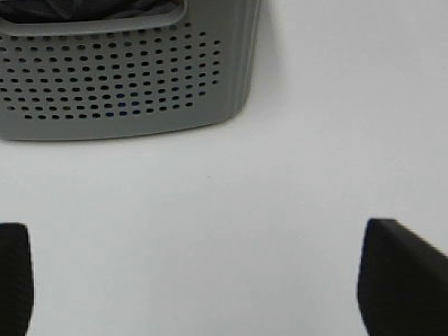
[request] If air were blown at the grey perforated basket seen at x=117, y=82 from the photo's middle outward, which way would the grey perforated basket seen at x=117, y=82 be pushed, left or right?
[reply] left
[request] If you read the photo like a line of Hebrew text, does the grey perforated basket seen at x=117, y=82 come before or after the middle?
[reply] after
